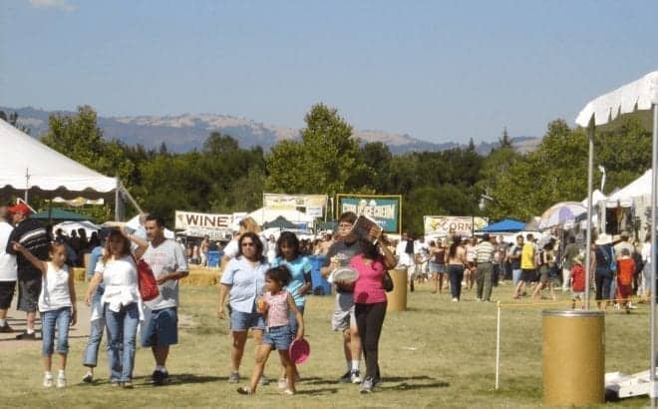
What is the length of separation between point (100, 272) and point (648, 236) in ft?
76.2

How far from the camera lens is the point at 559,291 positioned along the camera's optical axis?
139 ft

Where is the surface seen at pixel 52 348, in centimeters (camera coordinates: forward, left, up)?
(1384, 283, -147)

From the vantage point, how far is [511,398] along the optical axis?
529 inches

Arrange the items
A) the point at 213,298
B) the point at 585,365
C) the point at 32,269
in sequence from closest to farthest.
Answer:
the point at 585,365 < the point at 32,269 < the point at 213,298

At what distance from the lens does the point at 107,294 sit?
13688 mm

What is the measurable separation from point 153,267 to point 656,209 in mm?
5262

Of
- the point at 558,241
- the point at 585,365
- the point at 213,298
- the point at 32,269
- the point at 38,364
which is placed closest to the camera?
the point at 585,365

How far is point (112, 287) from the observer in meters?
13.6

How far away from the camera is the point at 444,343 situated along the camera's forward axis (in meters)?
20.2

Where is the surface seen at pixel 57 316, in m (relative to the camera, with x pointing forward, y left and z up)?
(14.09, 2.83, -1.17)

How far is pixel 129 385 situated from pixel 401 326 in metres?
10.4

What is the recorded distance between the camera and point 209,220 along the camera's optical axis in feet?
239

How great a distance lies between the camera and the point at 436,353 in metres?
18.6

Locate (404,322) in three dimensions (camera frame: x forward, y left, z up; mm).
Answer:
(24734, -1375, -2159)

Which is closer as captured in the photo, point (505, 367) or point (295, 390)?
point (295, 390)

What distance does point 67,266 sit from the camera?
47.4ft

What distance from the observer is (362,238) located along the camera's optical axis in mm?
13852

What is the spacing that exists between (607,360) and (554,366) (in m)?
5.68

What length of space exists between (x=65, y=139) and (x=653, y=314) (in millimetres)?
61733

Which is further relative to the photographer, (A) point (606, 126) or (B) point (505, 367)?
(B) point (505, 367)

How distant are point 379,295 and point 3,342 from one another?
291 inches

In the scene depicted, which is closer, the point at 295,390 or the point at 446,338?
the point at 295,390
